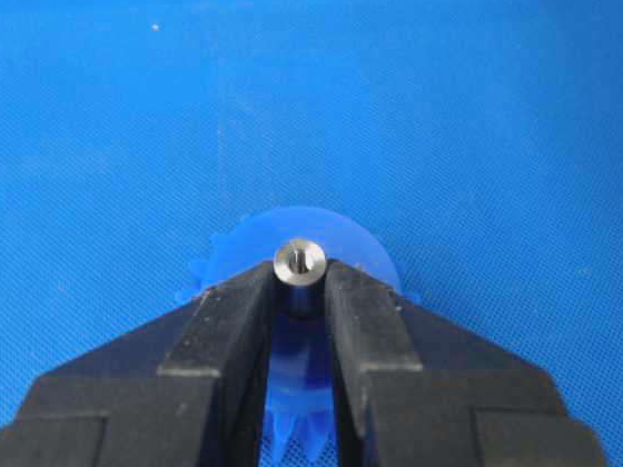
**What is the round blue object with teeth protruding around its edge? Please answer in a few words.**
A blue gear

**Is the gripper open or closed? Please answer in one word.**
Closed

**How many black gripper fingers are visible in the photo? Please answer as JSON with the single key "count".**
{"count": 2}

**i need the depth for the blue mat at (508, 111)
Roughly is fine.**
Its depth is about 23 cm.

